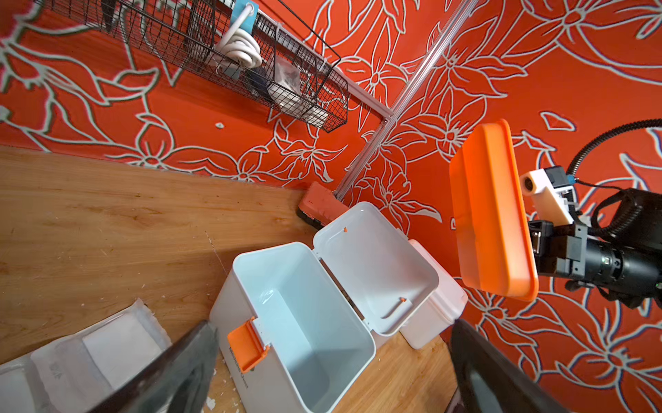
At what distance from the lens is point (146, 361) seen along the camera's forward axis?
0.29m

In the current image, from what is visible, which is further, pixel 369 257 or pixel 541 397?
pixel 369 257

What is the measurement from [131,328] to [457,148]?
87.3 centimetres

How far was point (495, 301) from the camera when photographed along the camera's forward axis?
0.67 m

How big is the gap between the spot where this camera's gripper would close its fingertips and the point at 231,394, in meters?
0.33

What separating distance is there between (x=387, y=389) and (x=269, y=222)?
444 mm

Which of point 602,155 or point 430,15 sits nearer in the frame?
point 602,155

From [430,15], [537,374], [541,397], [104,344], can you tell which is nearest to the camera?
[541,397]

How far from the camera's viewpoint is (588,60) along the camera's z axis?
0.57m

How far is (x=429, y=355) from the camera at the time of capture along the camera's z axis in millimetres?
598

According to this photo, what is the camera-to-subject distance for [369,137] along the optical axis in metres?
0.96

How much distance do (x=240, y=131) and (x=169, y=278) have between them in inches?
15.40

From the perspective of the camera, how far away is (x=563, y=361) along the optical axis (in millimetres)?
574

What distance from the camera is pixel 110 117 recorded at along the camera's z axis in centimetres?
46.2

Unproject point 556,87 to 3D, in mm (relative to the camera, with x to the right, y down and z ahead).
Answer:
(584, -277, 610)

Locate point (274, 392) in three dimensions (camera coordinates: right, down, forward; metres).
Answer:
(-0.071, 0.211, 0.271)

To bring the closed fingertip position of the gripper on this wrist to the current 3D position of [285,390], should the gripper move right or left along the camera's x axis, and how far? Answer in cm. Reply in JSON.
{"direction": "left", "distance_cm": 5.5}

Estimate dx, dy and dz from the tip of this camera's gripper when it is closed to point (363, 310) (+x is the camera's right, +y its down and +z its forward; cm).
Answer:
(4.9, 12.7, 30.2)

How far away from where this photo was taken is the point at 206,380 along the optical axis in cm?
8.8

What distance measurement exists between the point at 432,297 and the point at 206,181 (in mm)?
626

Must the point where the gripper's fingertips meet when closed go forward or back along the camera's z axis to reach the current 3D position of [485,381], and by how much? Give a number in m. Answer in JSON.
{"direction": "back", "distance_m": 0.022}

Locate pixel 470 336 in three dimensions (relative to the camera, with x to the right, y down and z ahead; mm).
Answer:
(48, 46, 82)

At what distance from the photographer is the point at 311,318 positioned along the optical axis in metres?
0.43

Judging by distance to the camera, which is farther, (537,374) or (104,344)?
(537,374)

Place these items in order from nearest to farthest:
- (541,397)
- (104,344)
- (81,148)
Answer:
(541,397) → (104,344) → (81,148)

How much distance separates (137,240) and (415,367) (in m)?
0.63

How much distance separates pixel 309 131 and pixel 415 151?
39.5cm
